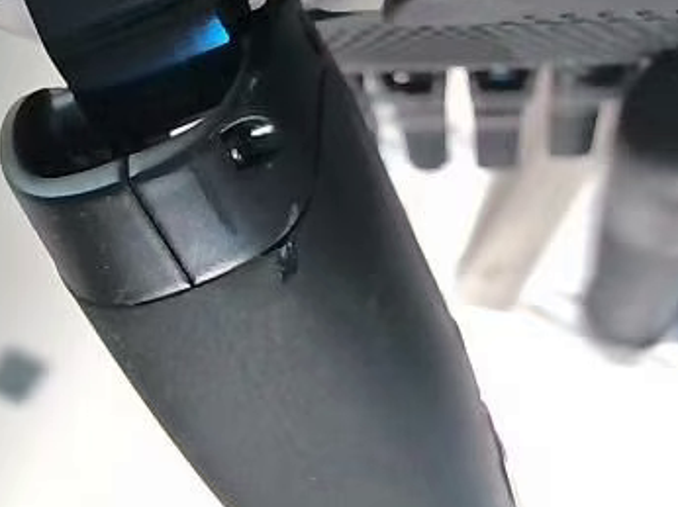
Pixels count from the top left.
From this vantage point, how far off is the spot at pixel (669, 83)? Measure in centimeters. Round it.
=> 12 cm
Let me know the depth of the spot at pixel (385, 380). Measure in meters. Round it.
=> 0.07 m
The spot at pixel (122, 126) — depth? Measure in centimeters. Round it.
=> 6 cm
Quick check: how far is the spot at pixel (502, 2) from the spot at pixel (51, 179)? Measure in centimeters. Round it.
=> 5 cm
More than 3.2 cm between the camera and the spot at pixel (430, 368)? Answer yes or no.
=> yes
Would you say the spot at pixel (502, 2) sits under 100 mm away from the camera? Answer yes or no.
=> yes
